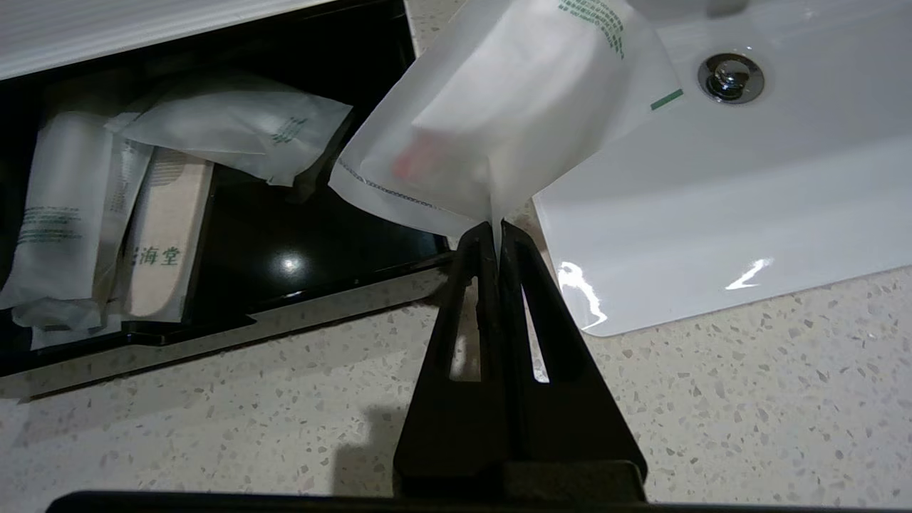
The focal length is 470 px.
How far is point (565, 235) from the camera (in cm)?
37.0
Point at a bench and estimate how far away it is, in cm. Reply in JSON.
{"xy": [713, 398], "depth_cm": 19.8}
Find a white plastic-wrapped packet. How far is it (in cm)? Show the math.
Location: (514, 107)
Edges: (434, 40), (555, 180)
Span in pixels = √((555 - 434)² + (180 - 40)²) = 185 px
Physical span ≈ 5.4 cm
Distance = focal length × physical span / span in pixels = 470 × 5.4 / 185 = 13.7 cm
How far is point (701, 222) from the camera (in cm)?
37.6
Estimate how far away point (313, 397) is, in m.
0.21
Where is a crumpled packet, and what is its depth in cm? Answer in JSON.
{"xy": [234, 125], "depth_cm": 22.2}
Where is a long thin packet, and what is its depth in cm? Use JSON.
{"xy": [60, 214], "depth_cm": 19.4}
